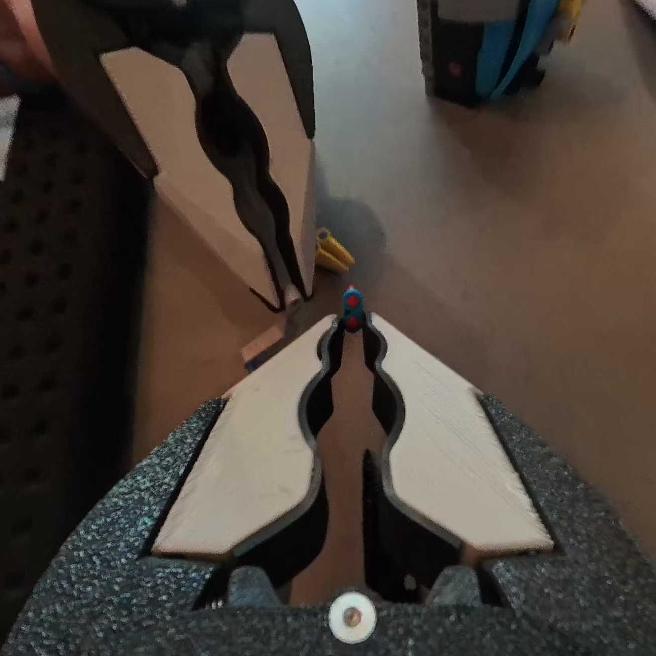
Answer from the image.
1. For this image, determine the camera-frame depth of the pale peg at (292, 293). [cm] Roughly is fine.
~17 centimeters
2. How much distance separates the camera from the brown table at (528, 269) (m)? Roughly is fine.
~0.18 meters
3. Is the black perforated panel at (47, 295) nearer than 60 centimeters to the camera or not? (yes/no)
yes
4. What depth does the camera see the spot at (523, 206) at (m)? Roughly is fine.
~0.20 meters
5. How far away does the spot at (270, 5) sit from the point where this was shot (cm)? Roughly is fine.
~17 centimeters
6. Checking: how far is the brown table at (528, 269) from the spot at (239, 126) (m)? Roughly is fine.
~0.14 meters
